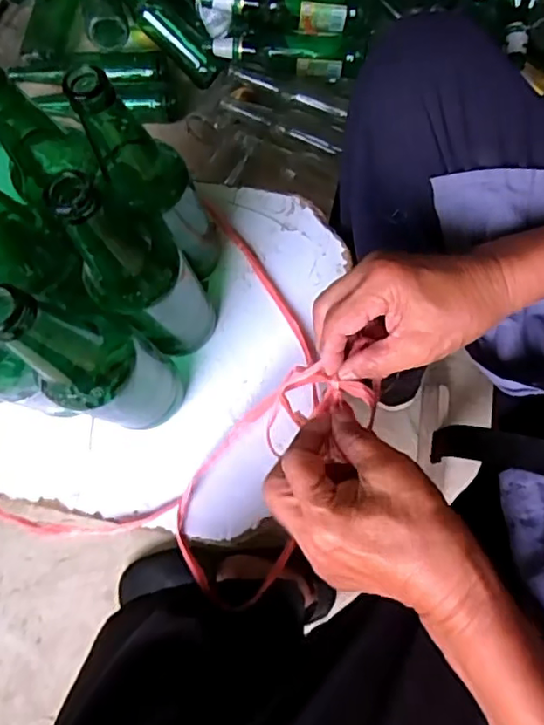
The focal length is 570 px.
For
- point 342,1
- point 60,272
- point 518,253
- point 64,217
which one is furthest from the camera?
point 342,1

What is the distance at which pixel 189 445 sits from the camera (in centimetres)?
53.5

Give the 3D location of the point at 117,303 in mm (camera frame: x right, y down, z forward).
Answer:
(-103, -44, 395)

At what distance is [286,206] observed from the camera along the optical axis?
1.865 feet

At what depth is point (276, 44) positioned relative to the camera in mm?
814

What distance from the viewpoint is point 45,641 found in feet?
2.527

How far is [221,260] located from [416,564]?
0.333 m

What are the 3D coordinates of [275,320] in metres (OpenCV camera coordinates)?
(0.004, -0.044, 0.542)

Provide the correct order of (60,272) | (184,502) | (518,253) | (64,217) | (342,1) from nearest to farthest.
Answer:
(64,217) → (518,253) → (60,272) → (184,502) → (342,1)

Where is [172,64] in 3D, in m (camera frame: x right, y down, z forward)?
(-0.165, -0.495, 0.881)

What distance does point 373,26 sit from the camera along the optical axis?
2.781 feet

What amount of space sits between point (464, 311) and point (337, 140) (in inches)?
22.83

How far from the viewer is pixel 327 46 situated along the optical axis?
81.3cm

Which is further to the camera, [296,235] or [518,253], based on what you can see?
[296,235]

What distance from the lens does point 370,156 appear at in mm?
463

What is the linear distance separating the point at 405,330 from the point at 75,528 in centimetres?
32.9

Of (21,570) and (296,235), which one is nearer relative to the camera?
(296,235)

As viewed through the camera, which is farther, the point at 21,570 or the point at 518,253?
the point at 21,570

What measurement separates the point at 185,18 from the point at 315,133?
307 mm

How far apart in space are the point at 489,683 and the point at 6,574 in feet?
2.131

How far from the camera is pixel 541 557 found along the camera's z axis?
36.2cm

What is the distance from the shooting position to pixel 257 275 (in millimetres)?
554

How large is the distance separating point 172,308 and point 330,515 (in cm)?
21.1
